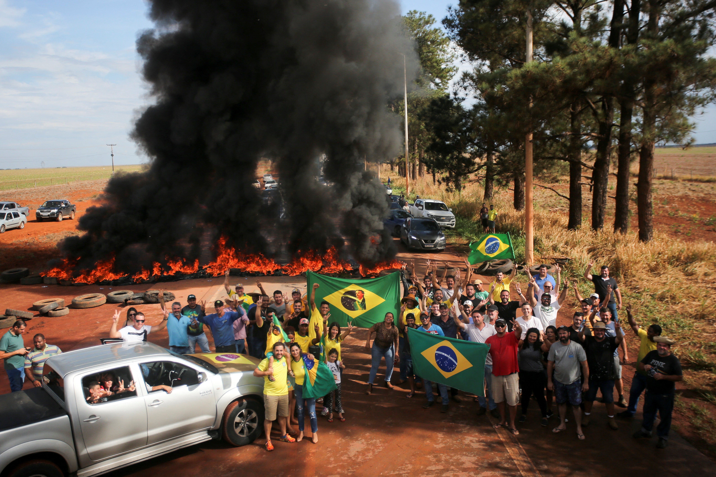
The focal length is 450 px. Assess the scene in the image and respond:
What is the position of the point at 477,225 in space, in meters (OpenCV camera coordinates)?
(6.89, -0.77, 25.97)

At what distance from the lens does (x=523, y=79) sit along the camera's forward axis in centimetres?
1370

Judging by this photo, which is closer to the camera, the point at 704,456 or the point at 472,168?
the point at 704,456

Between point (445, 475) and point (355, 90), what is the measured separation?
57.2 ft

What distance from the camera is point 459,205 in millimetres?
30469

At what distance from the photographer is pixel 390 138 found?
20.4 m

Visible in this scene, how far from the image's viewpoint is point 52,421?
5.17 metres

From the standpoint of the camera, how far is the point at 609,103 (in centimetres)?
1684

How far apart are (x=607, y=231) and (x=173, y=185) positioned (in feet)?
64.0

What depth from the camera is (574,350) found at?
6.54 meters

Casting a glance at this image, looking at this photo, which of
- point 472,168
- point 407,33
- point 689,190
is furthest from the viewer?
point 407,33

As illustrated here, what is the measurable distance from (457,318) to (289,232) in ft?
46.9

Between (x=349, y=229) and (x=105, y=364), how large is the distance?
47.1 feet

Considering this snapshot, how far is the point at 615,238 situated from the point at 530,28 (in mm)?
7973

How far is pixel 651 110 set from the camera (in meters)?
13.4

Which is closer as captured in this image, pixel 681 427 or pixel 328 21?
pixel 681 427

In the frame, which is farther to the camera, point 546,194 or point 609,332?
point 546,194

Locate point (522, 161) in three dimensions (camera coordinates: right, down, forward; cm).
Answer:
(865, -408, 2359)

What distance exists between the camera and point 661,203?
3325 cm

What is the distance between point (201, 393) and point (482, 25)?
59.1 feet

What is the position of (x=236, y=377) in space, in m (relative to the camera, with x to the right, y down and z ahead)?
(-1.77, 2.03, 6.54)

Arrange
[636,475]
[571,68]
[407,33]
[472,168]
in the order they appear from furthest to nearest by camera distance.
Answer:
[407,33], [472,168], [571,68], [636,475]

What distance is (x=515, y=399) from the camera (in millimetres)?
6723
